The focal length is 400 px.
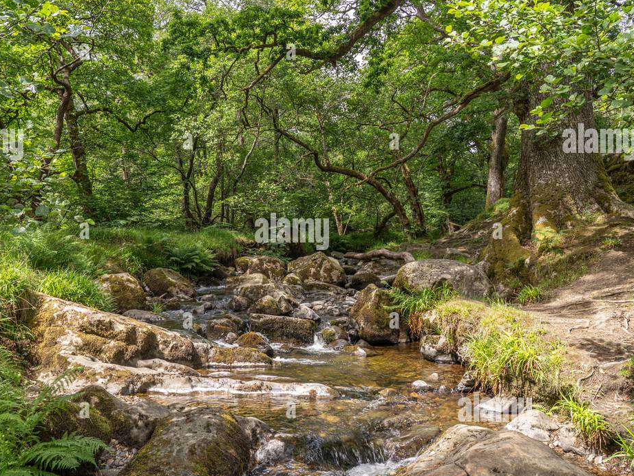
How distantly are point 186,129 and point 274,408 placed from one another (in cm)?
1468

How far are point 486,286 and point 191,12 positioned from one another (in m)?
28.4

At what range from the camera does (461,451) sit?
355 centimetres

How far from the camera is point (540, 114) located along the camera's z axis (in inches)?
164

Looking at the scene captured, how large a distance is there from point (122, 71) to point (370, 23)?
34.7 feet

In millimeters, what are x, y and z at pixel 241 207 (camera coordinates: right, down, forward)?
(-4441, -1737, 22833)

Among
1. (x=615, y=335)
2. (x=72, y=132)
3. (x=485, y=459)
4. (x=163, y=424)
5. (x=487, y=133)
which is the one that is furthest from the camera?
(x=487, y=133)

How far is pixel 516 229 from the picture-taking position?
10.8m

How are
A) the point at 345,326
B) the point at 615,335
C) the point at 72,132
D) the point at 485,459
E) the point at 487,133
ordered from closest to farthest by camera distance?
the point at 485,459 < the point at 615,335 < the point at 345,326 < the point at 72,132 < the point at 487,133

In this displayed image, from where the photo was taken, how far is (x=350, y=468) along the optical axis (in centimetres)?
467

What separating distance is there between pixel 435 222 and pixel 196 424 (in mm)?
21921

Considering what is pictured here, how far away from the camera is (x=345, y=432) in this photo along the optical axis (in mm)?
5312

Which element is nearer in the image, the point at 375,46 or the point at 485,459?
the point at 485,459

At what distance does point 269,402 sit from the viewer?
20.7 feet

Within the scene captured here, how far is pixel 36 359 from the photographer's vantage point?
607 centimetres

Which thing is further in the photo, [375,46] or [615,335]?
[375,46]

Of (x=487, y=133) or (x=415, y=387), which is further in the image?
(x=487, y=133)

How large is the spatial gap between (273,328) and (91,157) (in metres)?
11.9

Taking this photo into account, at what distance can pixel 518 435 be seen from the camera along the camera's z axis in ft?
11.7

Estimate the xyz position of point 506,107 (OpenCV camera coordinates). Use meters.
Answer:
(6.97, -4.77, 15.55)

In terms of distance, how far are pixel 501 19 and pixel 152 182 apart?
16895 millimetres

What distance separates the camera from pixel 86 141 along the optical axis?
1602 centimetres

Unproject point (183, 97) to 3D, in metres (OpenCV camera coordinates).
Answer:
(-6.38, -6.60, 18.86)
